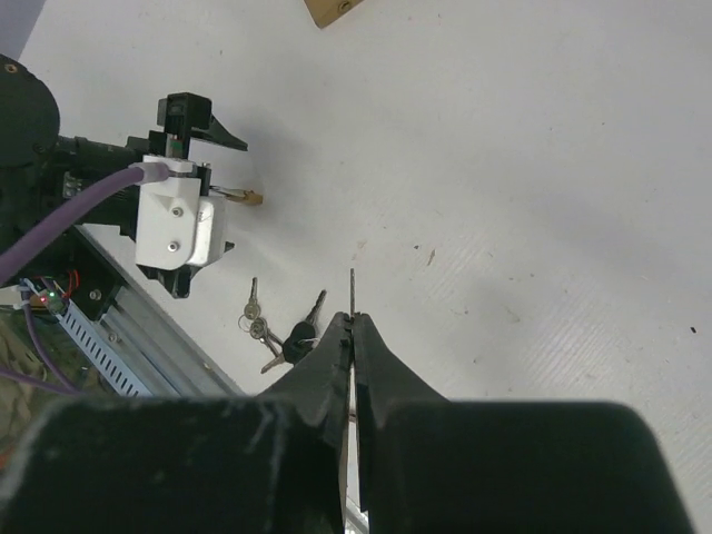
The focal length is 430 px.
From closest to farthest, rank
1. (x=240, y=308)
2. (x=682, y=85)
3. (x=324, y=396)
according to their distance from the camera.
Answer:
(x=324, y=396)
(x=682, y=85)
(x=240, y=308)

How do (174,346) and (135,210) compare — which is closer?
(135,210)

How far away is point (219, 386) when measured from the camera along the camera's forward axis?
47.2 centimetres

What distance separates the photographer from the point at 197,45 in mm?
479

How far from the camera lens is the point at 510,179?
36.7 centimetres

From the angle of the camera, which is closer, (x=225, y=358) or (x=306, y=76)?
(x=306, y=76)

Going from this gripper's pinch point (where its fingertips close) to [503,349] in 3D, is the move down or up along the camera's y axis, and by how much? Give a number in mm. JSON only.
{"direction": "down", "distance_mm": 51}

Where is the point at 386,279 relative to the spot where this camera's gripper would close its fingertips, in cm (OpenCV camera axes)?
(2.8, -0.9, 25.5)

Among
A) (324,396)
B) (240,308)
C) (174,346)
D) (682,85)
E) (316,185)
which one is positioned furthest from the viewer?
(174,346)

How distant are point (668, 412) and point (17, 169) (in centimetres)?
45.8

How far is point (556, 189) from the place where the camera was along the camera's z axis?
35.4cm

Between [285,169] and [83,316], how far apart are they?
0.334 metres

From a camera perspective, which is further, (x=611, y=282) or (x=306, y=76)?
(x=306, y=76)

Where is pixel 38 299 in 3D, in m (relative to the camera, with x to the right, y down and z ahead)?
(-0.427, 0.040, 0.573)

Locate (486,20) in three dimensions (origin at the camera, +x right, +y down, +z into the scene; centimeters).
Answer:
(11.2, -21.7, 37.3)

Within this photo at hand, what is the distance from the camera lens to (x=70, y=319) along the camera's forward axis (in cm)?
55.3

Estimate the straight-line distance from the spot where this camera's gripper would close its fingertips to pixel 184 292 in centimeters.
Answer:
20.1

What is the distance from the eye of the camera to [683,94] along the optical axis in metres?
0.324

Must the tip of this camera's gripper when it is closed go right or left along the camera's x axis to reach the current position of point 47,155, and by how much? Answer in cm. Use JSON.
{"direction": "left", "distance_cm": 16.0}

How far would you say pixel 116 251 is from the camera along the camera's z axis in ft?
1.713

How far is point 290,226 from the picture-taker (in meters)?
0.439

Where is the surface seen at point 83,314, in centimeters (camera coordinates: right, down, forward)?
(-34.7, 5.6, 54.5)

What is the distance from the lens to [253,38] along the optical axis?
0.454 metres

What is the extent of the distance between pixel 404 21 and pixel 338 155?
13.5 centimetres

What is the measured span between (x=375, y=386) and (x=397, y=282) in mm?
319

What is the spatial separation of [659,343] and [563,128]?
0.185 meters

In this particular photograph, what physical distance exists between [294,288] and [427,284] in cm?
13.6
